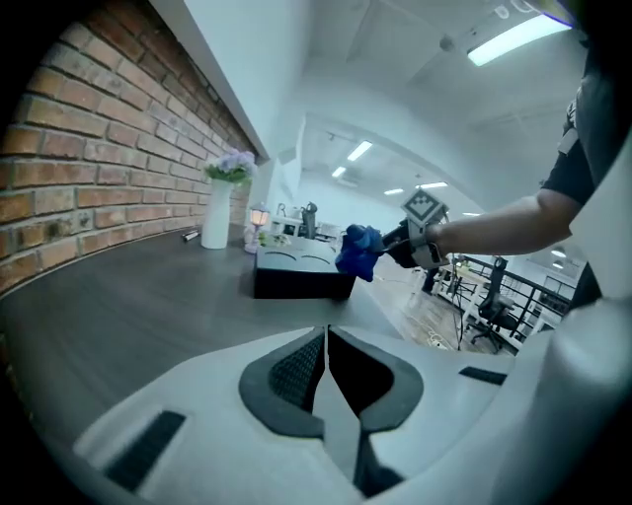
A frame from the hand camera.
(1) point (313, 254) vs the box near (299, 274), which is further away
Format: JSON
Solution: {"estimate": "point (313, 254)"}
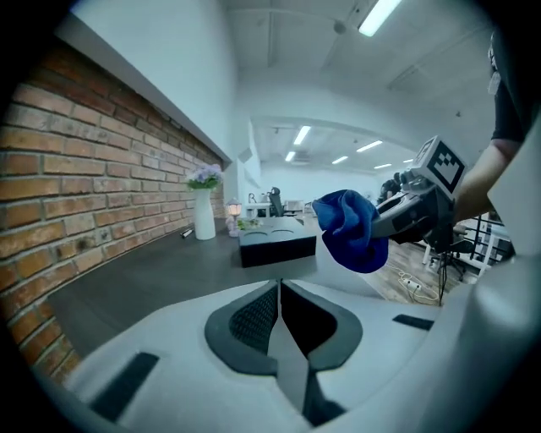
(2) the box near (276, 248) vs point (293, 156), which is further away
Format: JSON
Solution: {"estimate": "point (293, 156)"}
